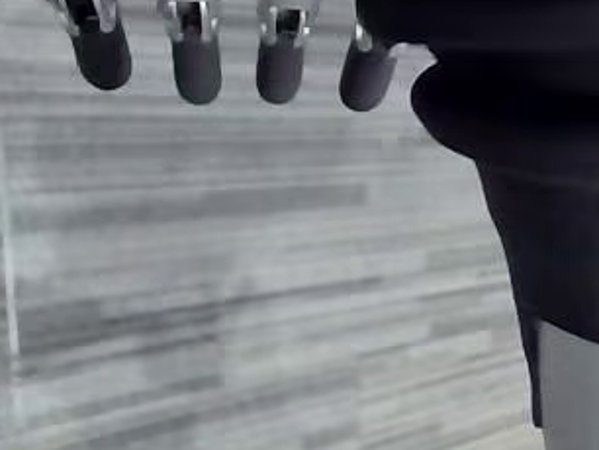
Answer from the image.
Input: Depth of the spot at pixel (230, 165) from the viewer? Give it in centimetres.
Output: Approx. 70.9 centimetres
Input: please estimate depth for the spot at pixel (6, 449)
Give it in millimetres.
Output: Approx. 590 millimetres
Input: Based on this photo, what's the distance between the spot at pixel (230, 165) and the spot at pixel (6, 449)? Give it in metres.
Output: Approx. 0.391 metres
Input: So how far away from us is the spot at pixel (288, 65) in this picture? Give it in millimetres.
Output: Approx. 163 millimetres
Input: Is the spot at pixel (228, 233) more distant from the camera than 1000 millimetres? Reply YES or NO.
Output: NO
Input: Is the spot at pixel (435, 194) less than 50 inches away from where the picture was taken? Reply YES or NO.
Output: YES
